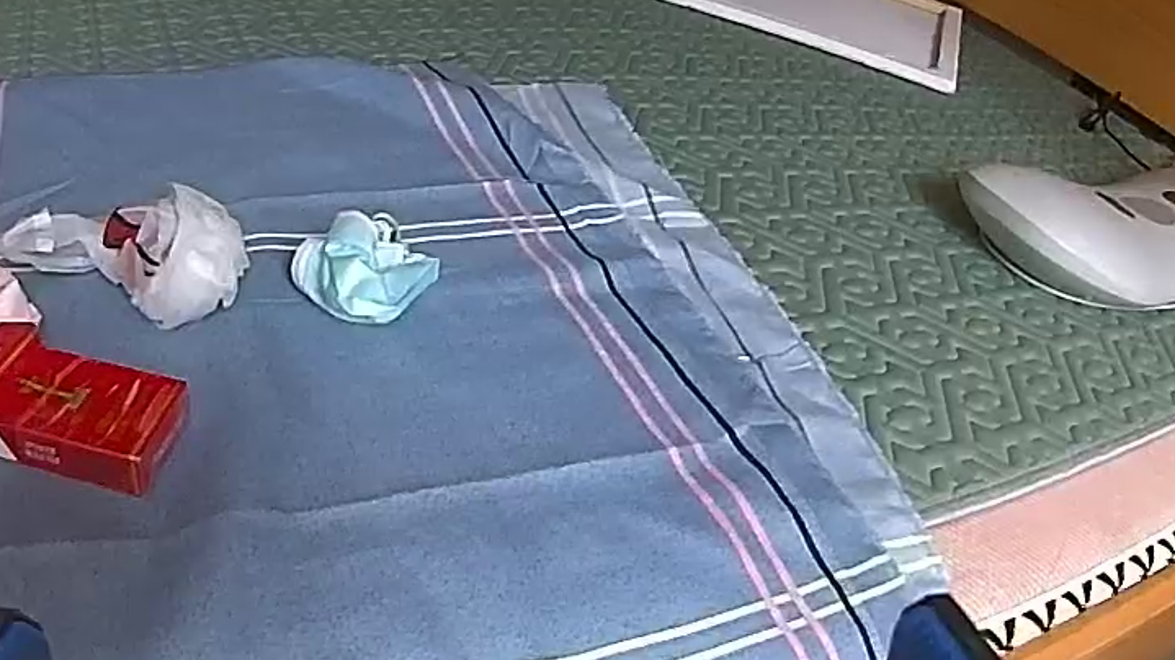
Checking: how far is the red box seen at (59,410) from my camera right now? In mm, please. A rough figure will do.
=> 412
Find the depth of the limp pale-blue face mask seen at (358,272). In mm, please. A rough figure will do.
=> 492
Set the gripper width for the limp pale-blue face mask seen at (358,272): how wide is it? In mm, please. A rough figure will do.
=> 55
